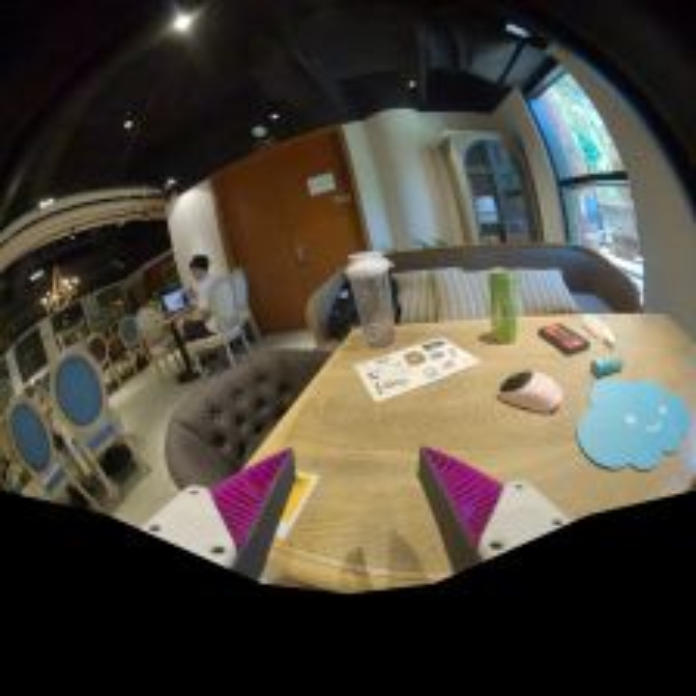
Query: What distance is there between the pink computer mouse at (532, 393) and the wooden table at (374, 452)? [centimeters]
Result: 23.8 centimeters
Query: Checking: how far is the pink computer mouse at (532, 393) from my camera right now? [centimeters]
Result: 31.3 centimeters
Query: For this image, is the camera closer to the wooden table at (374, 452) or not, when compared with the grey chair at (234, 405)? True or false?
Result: True
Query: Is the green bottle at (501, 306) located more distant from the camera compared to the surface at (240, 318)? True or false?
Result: False
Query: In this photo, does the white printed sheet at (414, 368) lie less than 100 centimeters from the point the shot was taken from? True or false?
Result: True
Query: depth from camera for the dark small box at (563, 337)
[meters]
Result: 0.434 meters
